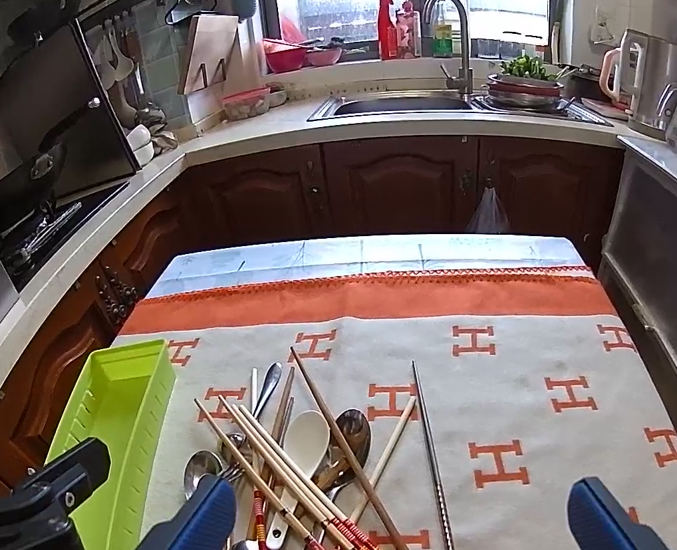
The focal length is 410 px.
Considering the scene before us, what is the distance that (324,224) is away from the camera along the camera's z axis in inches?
40.89

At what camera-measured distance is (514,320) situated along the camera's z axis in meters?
0.428

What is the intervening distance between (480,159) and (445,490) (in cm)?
80.7

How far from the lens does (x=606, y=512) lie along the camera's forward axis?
70 mm

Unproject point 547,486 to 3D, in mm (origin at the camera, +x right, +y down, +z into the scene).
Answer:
(165, 163, 259)

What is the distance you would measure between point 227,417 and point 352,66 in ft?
4.212

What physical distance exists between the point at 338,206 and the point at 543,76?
0.678 metres

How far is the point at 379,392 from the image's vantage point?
1.221 ft

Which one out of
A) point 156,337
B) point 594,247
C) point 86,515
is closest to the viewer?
point 86,515

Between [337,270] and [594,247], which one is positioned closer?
[337,270]

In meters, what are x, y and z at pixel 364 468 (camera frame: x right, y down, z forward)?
(0.018, 0.157, 0.305)

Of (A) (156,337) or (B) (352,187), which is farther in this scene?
(B) (352,187)

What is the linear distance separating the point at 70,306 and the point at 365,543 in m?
0.598

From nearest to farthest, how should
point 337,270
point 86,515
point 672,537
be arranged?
point 672,537 < point 86,515 < point 337,270

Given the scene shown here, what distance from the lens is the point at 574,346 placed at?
381mm

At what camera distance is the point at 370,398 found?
1.204 ft

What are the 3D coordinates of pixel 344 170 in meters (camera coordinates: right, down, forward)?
(0.008, -0.252, 0.960)

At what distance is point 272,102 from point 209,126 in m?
0.232

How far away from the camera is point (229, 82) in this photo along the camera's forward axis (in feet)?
4.053

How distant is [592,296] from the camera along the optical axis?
44.6cm

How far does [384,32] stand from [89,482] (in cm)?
147.6

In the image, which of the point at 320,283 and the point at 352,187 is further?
the point at 352,187

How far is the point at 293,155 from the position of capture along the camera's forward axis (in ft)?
3.112
